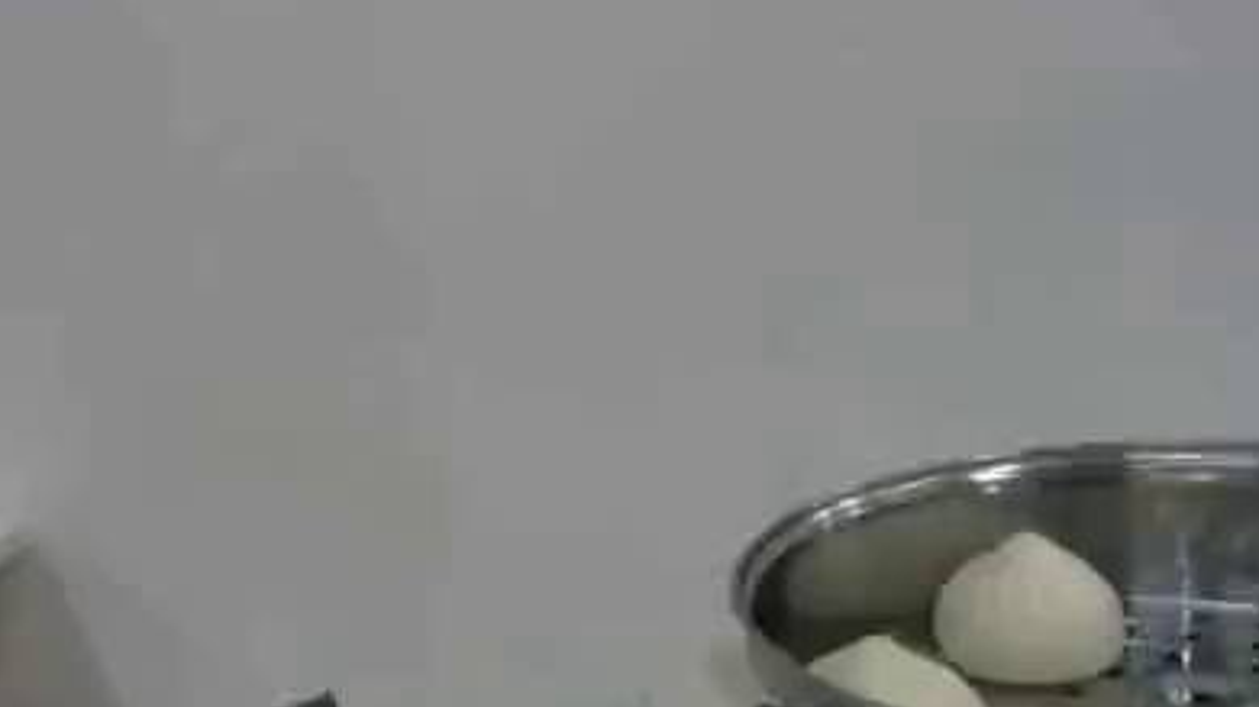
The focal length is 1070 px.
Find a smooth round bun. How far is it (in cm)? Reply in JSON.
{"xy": [1031, 618], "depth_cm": 43.2}
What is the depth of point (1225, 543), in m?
0.460
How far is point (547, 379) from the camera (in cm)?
73.1
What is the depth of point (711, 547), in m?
0.750
